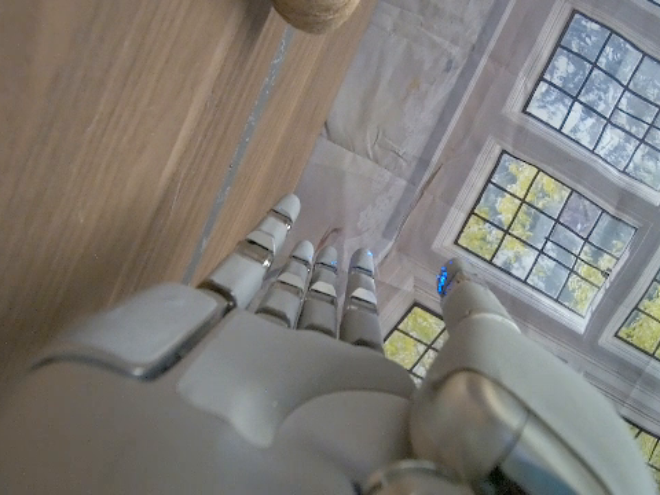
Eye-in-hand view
Of the pair the spot at pixel 161,59 and the spot at pixel 656,367, the one farther out is the spot at pixel 656,367.
The distance from the camera to the spot at pixel 494,200 is 56 cm.
The spot at pixel 640,39 and the spot at pixel 294,158 are 65 cm apart.
Depth comparison of the spot at pixel 402,106 and the spot at pixel 294,158: the farther is the spot at pixel 402,106.
The spot at pixel 448,52 sits 56 cm from the camera.
The camera sees the spot at pixel 640,39 at a depth of 54 cm.
Straight-line distance, the spot at pixel 494,200 to the spot at pixel 448,52: 26 cm.
